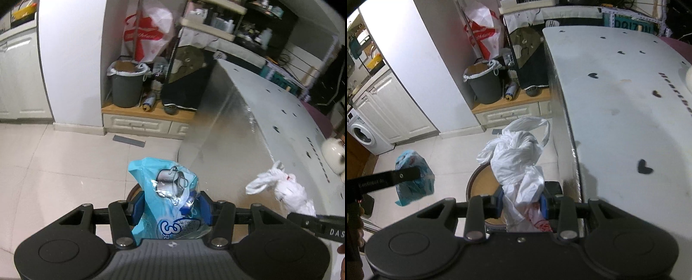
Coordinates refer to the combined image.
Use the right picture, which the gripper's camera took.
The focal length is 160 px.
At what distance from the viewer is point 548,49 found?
47.9 cm

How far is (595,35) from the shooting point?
0.509 meters

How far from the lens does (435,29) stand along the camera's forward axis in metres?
0.655

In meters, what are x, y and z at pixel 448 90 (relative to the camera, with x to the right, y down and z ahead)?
(-0.525, -0.419, 0.987)

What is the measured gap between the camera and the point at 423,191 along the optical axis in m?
0.207

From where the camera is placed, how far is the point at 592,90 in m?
0.314

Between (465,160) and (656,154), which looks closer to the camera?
(656,154)

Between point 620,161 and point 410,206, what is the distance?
5.006ft

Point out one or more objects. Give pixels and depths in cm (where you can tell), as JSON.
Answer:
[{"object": "front-loading washing machine", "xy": [363, 135]}, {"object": "white table", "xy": [627, 112], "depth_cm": 26.4}]

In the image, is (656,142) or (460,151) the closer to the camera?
(656,142)

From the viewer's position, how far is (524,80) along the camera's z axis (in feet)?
3.487

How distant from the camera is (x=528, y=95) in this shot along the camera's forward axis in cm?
110.9

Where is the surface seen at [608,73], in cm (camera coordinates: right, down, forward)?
(22.2, -20.0, 34.1)

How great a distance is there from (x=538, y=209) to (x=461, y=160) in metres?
1.240

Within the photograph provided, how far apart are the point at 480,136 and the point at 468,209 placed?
130.8cm

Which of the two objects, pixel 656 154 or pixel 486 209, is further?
pixel 656 154

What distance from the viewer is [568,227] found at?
6.2 centimetres

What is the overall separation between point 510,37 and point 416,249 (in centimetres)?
103.6
